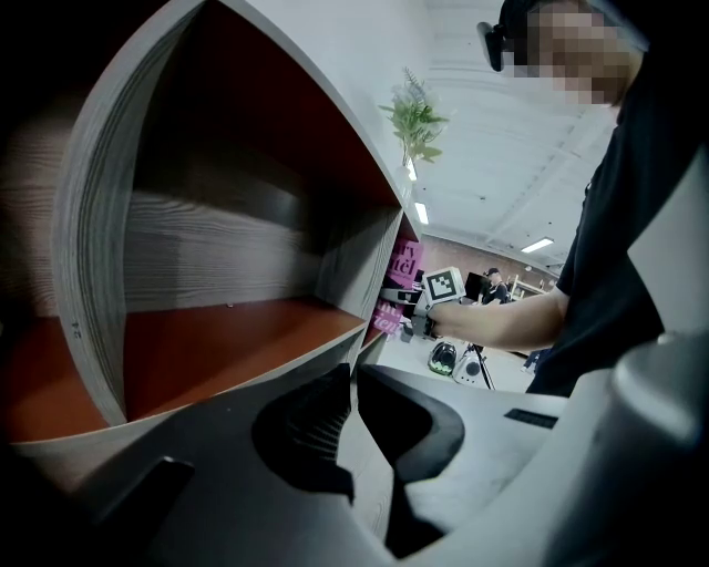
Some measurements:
> I need the actual distance from the spot at 396,361 to the spot at 464,235, not the on-screen one.
approximately 3.63 m
> what is distance of the spot at 396,361 to the camera
approximately 2.09 m
> Kindly provide the distance between the spot at 458,162 and the spot at 496,224.
approximately 2.06 m
